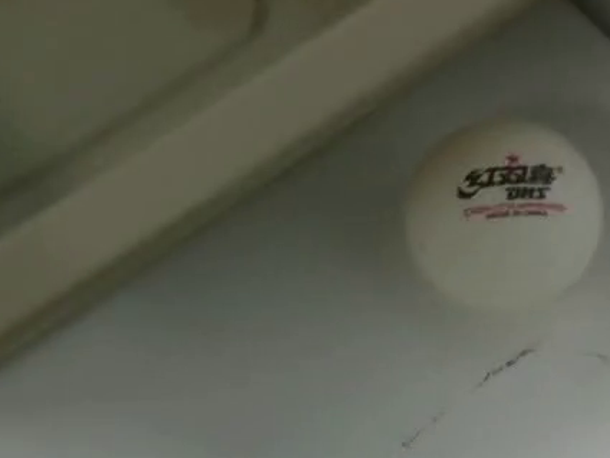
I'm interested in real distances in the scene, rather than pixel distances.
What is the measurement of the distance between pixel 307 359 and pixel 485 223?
0.052 metres

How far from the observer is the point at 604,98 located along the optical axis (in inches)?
12.42

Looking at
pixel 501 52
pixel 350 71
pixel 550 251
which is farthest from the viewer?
pixel 501 52

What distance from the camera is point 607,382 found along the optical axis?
0.933 feet

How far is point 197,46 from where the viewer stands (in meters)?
0.314

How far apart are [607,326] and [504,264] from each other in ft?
0.136

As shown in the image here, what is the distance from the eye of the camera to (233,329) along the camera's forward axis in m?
0.285

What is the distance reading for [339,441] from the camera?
275 millimetres

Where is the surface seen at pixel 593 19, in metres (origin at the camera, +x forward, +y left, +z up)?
(0.330, -0.071, 0.052)

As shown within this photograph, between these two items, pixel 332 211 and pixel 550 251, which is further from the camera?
pixel 332 211

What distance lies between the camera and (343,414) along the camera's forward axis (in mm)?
278

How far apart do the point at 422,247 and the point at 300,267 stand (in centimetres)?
3.3

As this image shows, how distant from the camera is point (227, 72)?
31.0 centimetres

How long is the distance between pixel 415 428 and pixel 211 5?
11.6 cm

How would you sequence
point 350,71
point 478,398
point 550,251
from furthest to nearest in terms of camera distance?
point 478,398 > point 550,251 > point 350,71

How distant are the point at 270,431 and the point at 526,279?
0.062m

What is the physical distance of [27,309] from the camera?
0.188 m

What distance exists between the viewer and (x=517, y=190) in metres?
0.259

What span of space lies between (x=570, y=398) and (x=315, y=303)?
5.9cm

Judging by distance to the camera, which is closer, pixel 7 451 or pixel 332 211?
pixel 7 451

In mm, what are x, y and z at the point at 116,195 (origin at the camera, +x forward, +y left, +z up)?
(197, 29, 5)

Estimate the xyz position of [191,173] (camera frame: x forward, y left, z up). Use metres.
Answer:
(0.199, 0.017, 0.009)

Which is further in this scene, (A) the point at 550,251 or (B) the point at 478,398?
(B) the point at 478,398
